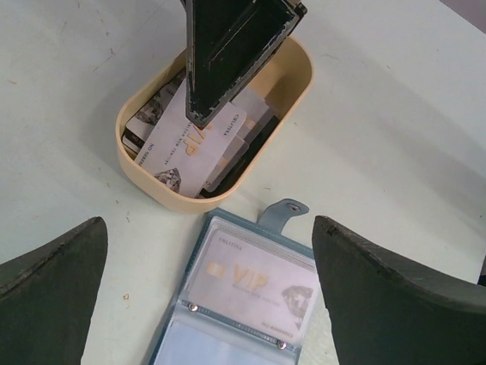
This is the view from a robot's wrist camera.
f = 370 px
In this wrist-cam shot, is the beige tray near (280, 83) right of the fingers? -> Yes.
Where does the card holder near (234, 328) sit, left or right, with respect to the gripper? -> right
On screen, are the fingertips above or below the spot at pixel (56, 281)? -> Above.
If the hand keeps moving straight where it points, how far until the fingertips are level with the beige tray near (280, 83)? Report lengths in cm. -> 21.3
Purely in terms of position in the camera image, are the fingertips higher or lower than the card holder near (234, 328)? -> Higher.
